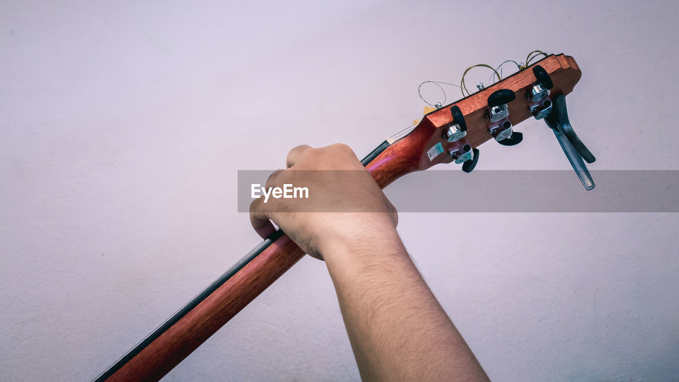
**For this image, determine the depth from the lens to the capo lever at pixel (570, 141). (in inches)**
13.8

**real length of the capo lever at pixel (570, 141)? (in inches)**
3.6

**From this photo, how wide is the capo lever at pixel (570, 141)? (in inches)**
0.7

